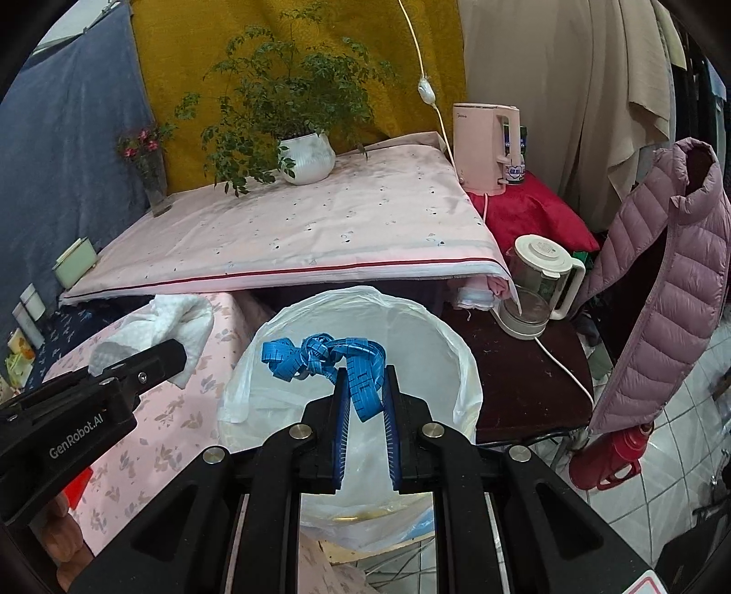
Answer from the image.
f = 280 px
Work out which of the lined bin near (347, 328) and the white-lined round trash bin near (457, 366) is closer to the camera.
the white-lined round trash bin
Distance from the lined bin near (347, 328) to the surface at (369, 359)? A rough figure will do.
9 in
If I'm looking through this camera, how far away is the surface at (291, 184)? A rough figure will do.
29 in
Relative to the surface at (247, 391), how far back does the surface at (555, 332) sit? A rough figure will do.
13 in
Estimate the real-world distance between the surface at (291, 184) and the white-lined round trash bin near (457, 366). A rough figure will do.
27 in
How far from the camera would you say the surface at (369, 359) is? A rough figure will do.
5 in
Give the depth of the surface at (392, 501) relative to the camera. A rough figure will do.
7 in
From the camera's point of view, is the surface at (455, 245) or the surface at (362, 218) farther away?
the surface at (362, 218)
